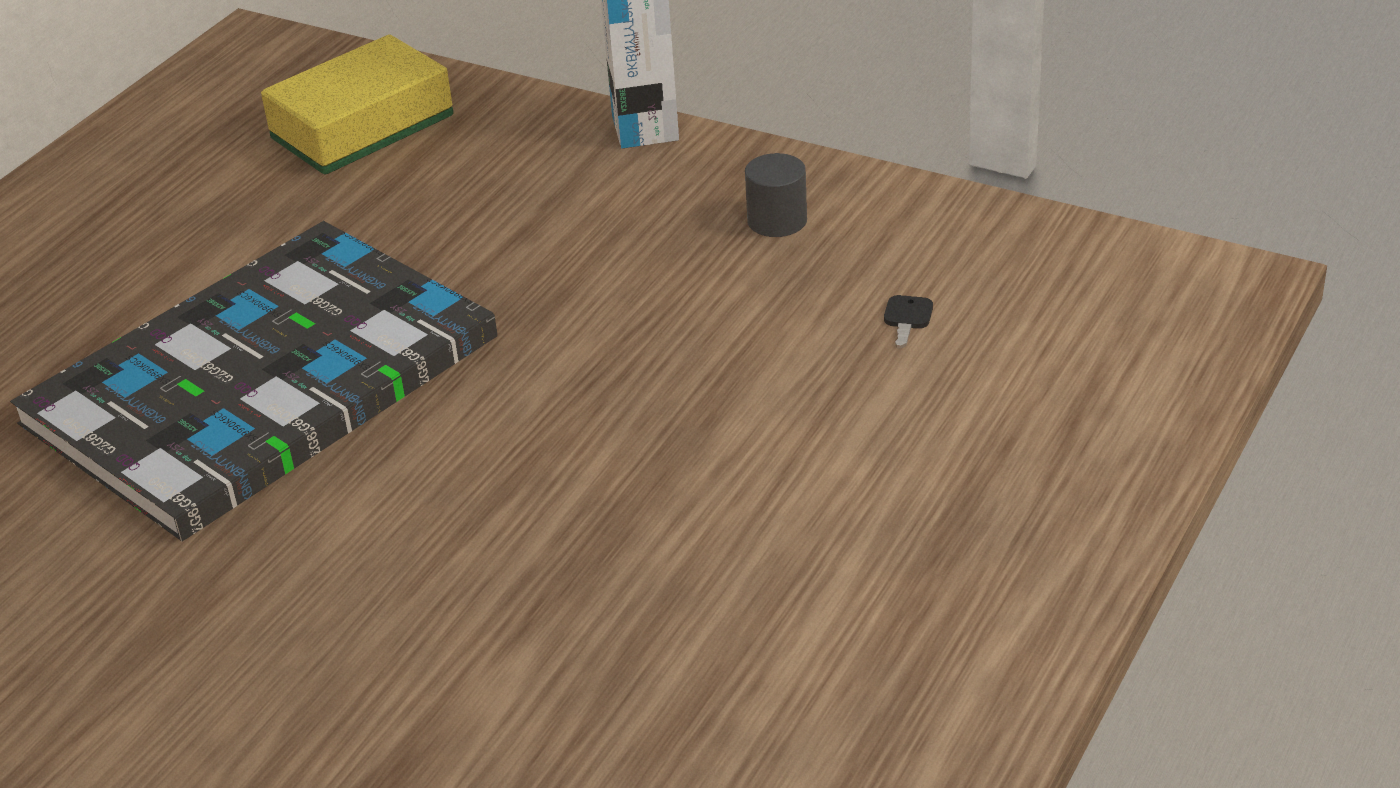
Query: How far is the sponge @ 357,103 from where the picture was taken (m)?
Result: 1.46 m
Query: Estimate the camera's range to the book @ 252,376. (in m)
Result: 1.26 m
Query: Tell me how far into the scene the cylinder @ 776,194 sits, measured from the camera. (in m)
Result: 1.35 m
